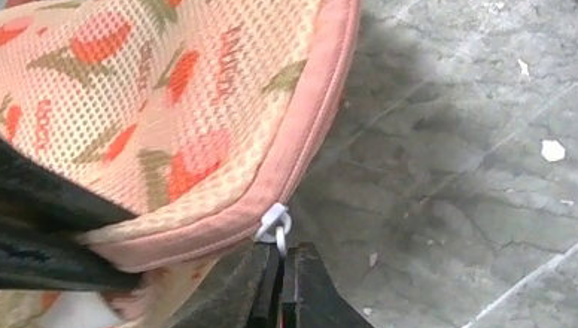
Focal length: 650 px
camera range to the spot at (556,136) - 198 mm.
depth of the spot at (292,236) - 239 mm.
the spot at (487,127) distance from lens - 211 mm.
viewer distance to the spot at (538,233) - 195 mm.
